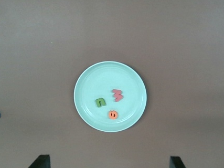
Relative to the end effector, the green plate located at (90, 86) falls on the left.
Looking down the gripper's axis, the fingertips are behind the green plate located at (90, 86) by 40.7 centimetres.
